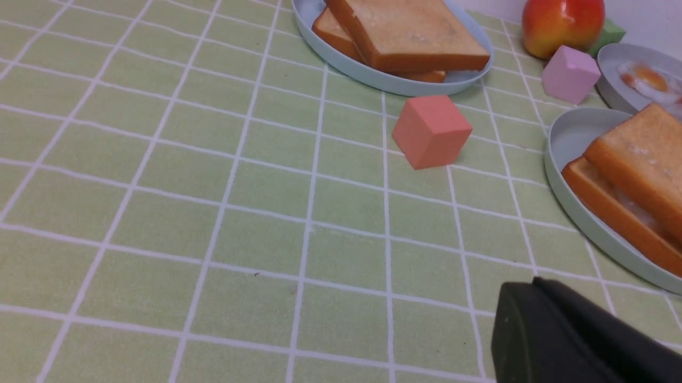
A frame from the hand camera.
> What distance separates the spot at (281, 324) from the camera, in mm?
234 mm
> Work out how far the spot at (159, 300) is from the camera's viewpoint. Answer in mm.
225 mm
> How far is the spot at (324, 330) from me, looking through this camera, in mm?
238 mm
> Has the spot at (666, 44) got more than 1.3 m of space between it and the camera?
no
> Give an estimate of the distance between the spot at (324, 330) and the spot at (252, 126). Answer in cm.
15.0 cm
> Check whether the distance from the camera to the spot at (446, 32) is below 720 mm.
yes
